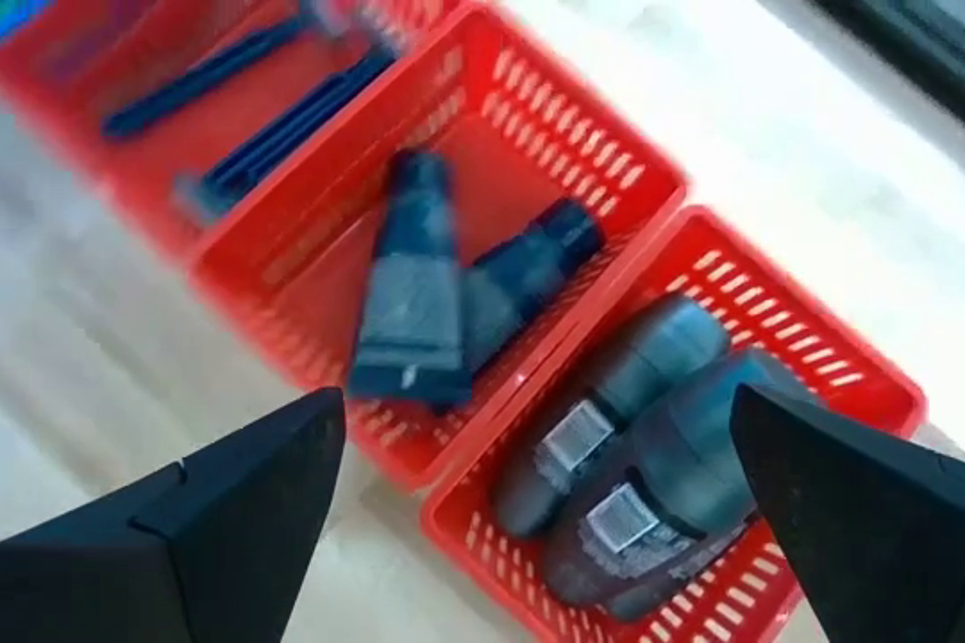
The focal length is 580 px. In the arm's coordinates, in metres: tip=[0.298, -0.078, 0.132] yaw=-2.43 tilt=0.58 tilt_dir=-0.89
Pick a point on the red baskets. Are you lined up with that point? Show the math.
Red baskets: pixel (537, 72)
Spot straight below the gripper: (519, 436)
Error right in the picture ≈ 0.006 m
Error up in the picture ≈ 0.140 m
Picture right, in the arm's axes = (cos(yaw), sin(yaw)) = (cos(-2.43), sin(-2.43)) = (-0.757, -0.653)
Picture up, in the arm's axes = (-sin(yaw), cos(yaw)) = (0.653, -0.757)
Move = error right · picture right + error up · picture up = 0.006 · (-0.757, -0.653) + 0.140 · (0.653, -0.757) = (0.087, -0.110) m
Goal = tip + move = (0.298, -0.078) + (0.087, -0.110) = (0.385, -0.188) m
Length of the move = √(0.087² + (-0.110)²) = 0.140 m
Lined up (within 0.02 m)? 0.140 ≥ 0.02, so no
